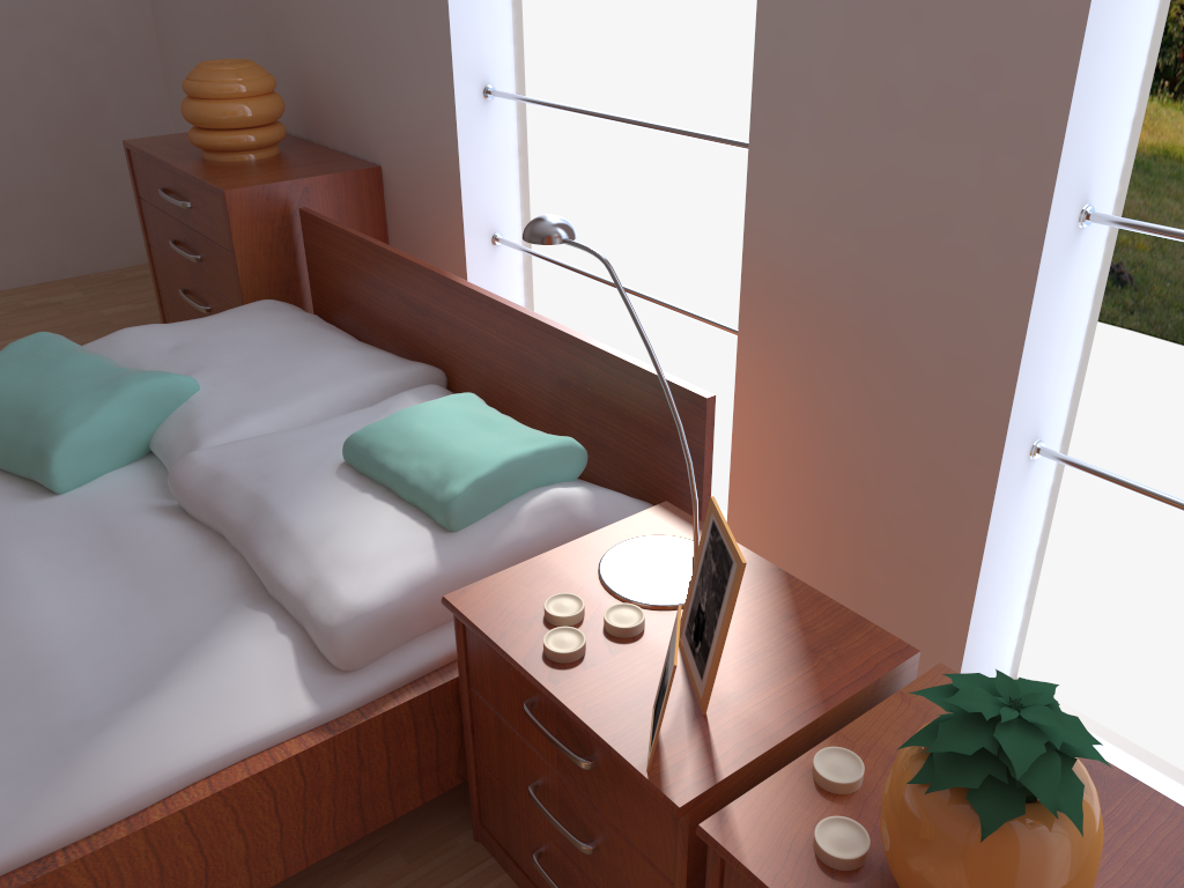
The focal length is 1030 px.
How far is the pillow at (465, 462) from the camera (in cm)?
163.8
